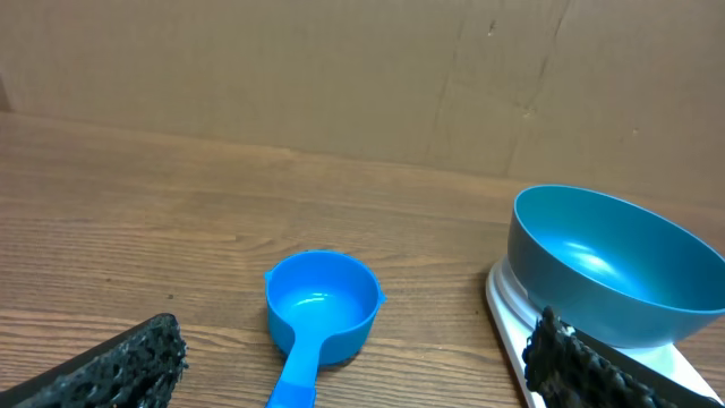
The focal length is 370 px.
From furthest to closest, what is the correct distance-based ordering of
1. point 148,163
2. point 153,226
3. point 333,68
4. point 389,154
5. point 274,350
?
point 389,154 > point 333,68 > point 148,163 > point 153,226 > point 274,350

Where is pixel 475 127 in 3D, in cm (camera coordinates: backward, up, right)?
(-60.8, 12.8, 18.4)

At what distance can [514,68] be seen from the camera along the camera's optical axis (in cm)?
56.2

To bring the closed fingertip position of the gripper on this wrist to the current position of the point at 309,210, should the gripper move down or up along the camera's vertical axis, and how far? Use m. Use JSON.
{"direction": "up", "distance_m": 0.027}

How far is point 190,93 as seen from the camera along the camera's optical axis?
570 millimetres

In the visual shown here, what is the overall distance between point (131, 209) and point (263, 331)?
0.230 meters

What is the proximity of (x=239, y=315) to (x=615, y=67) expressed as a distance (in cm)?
63.6

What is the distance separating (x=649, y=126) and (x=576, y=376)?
0.710 meters

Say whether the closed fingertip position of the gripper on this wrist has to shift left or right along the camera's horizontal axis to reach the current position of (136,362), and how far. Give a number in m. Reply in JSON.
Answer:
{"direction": "left", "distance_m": 0.047}

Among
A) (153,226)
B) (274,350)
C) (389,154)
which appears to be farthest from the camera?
(389,154)

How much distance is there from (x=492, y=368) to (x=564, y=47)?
1.607 feet

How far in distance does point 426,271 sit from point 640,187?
0.537 m

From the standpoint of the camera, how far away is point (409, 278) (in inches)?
14.83

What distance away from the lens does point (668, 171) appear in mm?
658

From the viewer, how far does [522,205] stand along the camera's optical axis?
346 millimetres

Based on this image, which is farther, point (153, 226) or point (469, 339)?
point (153, 226)

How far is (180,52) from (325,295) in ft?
1.458

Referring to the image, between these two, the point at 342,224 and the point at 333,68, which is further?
the point at 333,68

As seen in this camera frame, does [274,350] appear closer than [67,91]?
Yes

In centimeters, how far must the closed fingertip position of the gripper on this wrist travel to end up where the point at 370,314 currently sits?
17.2

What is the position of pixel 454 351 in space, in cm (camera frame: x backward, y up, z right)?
(-30.4, -12.2, 7.5)

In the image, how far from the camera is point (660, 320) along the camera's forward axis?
23.9cm

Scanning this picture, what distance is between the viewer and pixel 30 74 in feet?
1.802

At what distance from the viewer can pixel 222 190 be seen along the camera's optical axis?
0.466m

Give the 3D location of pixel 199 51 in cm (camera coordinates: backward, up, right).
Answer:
(-54.0, 22.7, -24.3)

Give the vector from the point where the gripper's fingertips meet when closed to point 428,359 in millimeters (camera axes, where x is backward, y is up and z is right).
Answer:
(-198, -90, 53)

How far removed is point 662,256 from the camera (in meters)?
0.335
